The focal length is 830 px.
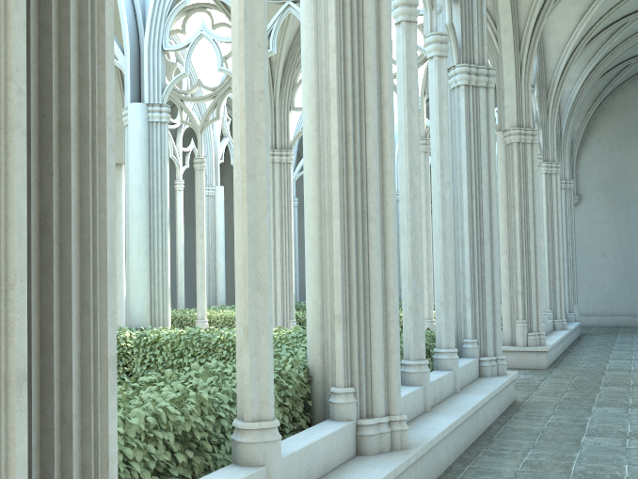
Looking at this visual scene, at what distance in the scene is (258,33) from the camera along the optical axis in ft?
14.3

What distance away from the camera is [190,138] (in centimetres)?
2941

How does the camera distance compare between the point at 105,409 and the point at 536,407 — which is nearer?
the point at 105,409

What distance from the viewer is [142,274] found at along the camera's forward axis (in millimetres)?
11521

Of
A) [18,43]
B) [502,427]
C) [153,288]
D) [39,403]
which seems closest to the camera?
[18,43]

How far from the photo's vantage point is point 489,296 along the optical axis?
1001 centimetres

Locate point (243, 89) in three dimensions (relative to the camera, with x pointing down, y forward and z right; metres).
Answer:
(-0.77, 4.31, -0.39)

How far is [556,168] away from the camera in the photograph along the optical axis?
18756 mm

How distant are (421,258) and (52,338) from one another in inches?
206

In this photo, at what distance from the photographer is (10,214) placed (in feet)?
7.11

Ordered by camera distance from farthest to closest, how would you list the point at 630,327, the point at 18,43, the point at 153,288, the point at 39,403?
the point at 630,327 > the point at 153,288 > the point at 39,403 > the point at 18,43

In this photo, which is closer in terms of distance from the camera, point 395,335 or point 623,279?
point 395,335

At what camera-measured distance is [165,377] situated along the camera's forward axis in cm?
558

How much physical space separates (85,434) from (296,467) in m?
2.23

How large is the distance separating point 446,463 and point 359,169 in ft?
8.41

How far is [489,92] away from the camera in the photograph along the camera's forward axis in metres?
10.2

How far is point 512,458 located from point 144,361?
5157 mm

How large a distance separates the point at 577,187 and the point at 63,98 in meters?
25.4

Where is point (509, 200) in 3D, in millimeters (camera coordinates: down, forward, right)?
(-663, 14479, 3274)

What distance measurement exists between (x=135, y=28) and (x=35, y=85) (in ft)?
33.0

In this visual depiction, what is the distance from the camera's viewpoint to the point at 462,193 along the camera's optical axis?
9982 millimetres

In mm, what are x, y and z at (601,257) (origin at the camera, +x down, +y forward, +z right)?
(553, 26045, 8711)

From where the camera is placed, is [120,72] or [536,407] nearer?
[536,407]
